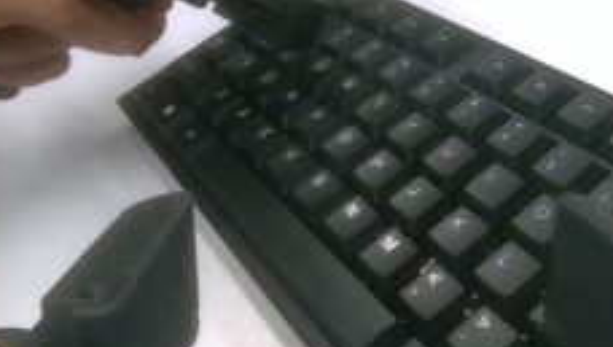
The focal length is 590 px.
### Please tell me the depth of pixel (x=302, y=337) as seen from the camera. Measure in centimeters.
16.8

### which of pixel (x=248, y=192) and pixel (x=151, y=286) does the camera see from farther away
pixel (x=248, y=192)

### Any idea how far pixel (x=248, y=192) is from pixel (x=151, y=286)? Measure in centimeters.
13.2

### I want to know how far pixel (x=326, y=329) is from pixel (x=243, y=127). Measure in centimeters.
9.8

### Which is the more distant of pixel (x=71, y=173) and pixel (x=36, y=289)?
pixel (x=71, y=173)

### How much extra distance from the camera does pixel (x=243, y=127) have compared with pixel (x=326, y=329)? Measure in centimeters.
6.9

